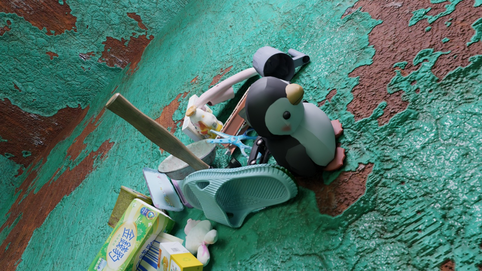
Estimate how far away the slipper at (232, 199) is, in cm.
64.7
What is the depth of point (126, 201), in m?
0.89
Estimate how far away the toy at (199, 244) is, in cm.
69.2
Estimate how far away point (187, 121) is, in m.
0.98
